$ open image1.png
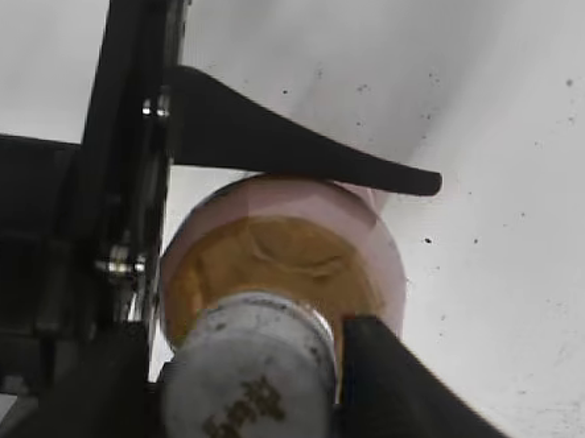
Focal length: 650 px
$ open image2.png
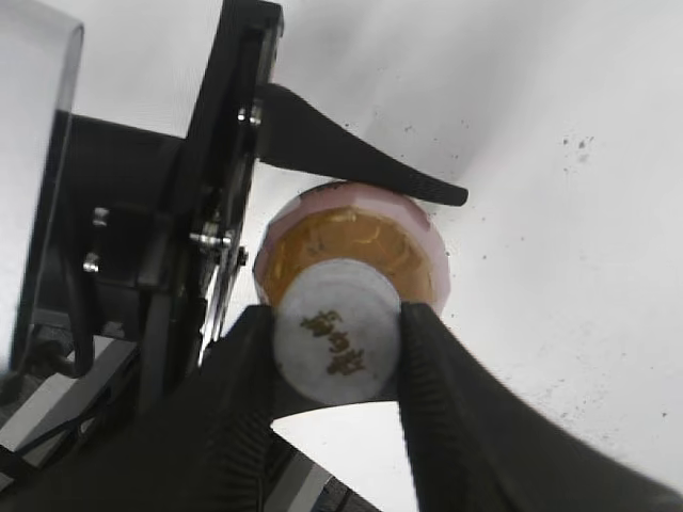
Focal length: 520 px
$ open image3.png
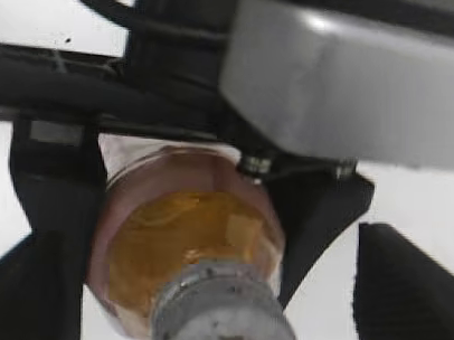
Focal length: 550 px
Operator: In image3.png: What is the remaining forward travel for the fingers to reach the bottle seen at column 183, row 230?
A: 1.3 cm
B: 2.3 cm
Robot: B
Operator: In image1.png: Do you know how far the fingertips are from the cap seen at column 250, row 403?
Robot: 1.5 cm
